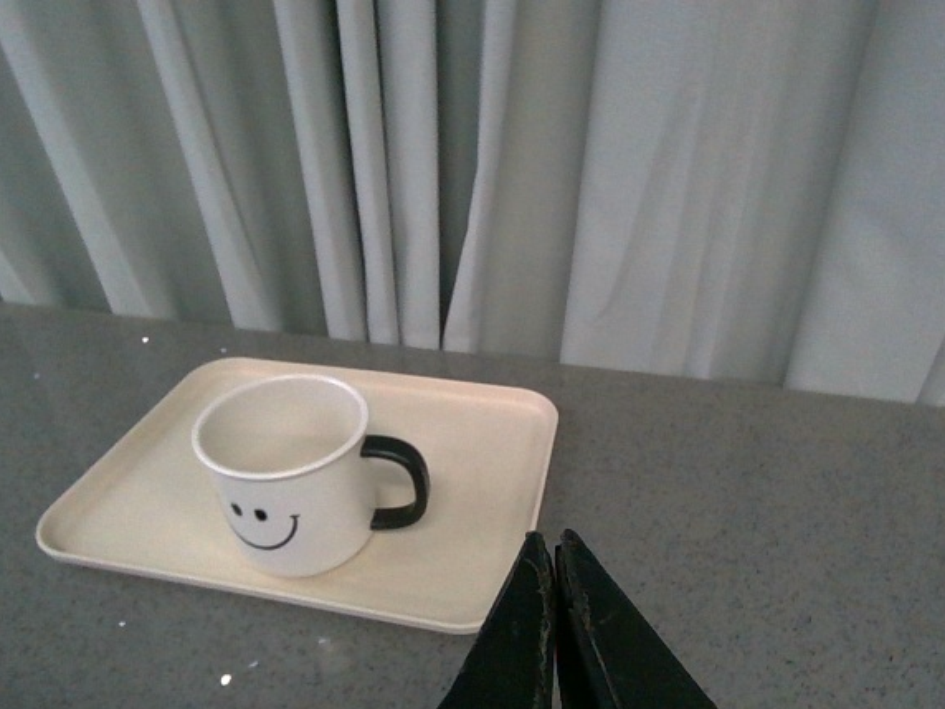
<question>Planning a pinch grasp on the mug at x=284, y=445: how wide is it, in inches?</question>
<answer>3.4 in</answer>
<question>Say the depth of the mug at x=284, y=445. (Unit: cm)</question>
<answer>40.6 cm</answer>
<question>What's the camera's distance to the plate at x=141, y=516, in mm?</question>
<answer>427 mm</answer>
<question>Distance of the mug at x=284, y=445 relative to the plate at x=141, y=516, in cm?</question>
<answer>11.5 cm</answer>
